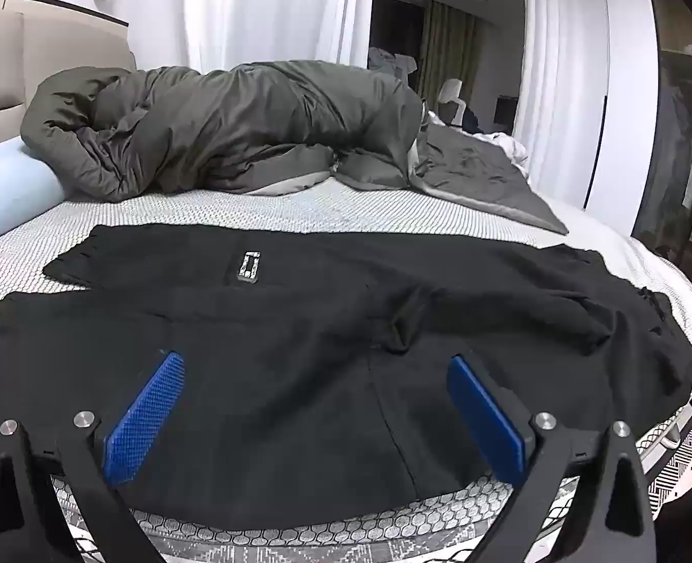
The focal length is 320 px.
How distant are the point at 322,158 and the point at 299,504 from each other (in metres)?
0.875

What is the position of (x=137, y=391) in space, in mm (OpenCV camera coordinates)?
(-61, 34, 75)

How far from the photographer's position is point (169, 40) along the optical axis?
1531 mm

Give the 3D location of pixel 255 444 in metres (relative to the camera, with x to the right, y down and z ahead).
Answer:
(-0.055, 0.105, 0.177)

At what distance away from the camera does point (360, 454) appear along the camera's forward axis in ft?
0.605

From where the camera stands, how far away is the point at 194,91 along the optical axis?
0.629 m

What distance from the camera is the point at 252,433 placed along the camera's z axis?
184mm

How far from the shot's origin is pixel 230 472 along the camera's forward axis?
15.5 cm

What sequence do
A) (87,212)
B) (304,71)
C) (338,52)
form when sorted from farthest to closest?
(338,52) → (304,71) → (87,212)

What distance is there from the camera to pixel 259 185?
750 mm

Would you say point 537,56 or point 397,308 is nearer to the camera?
point 397,308

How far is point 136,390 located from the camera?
7.5 cm

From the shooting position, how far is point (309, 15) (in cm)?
154.0

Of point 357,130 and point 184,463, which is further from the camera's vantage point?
point 357,130

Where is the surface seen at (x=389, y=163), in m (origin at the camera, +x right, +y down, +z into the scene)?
(0.131, -0.343, 0.876)

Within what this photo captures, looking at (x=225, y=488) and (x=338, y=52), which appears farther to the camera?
(x=338, y=52)

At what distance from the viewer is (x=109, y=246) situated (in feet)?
1.200

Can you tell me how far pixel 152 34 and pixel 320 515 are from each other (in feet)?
8.708

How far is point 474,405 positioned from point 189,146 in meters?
0.773

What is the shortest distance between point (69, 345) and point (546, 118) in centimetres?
311.9

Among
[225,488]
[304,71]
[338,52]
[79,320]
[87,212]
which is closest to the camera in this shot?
[225,488]

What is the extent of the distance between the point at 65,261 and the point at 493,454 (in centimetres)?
49.6

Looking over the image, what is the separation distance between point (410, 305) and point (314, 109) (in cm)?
76.9
